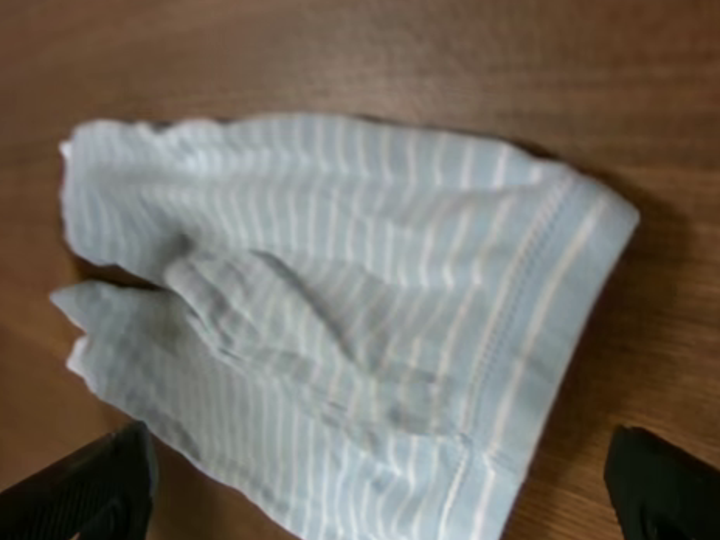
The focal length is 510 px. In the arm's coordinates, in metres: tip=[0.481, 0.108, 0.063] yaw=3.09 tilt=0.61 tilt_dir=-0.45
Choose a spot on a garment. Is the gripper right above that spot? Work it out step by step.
Garment: at (377, 256)
Spot straight below the gripper: (522, 338)
Gap right in the picture: about -0.054 m
Gap up in the picture: about 0.019 m
Picture right, in the arm's axes = (cos(yaw), sin(yaw)) = (cos(3.09), sin(3.09)) = (-0.999, 0.052)
Picture up, in the arm's axes = (-sin(yaw), cos(yaw)) = (-0.052, -0.999)
Move = gap right * picture right + gap up * picture up = -0.054 * (-0.999, 0.052) + 0.019 * (-0.052, -0.999) = (0.053, -0.022) m
Target = tip + move = (0.481, 0.108) + (0.053, -0.022) = (0.534, 0.086) m
Distance to move = sqrt(0.053^2 + (-0.022)^2) = 0.057 m
Lined up (within 0.02 m)? 0.057 >= 0.02, so no
